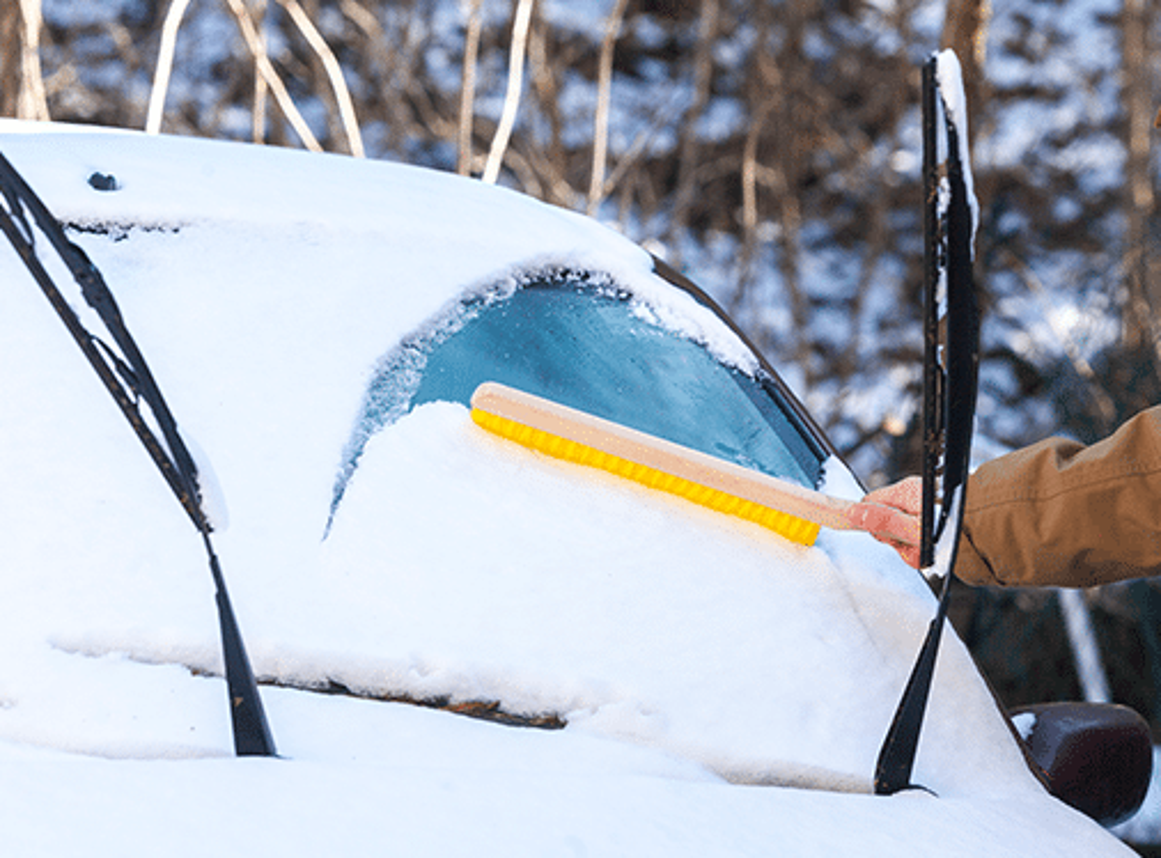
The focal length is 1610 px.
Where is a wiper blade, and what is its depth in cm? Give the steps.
Position in the image: (937, 388)
Opposite edges: (909, 788), (957, 65)
Size in pixels = √((957 − 909)² + (788 − 65)²) = 725 px
Actual size ≈ 66.6 cm
Depth = focal length × actual size / size in pixels = 1610 × 66.6 / 725 = 147.9 cm
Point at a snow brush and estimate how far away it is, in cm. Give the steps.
Position in the image: (668, 464)
Opposite edges: (476, 404), (916, 542)
Size in pixels = √((916 − 476)² + (542 − 404)²) = 461 px
Actual size ≈ 50.4 cm
Depth = focal length × actual size / size in pixels = 1610 × 50.4 / 461 = 176.0 cm
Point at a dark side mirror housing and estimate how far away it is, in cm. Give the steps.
Position in the image: (1091, 755)
Opposite edges: (1022, 707), (1143, 797)
Size in pixels = √((1143 − 1022)² + (797 − 707)²) = 151 px
Actual size ≈ 16.7 cm
Depth = focal length × actual size / size in pixels = 1610 × 16.7 / 151 = 178.1 cm
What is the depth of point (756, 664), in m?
1.648
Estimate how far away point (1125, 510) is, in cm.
180.0
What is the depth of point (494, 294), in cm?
190.4
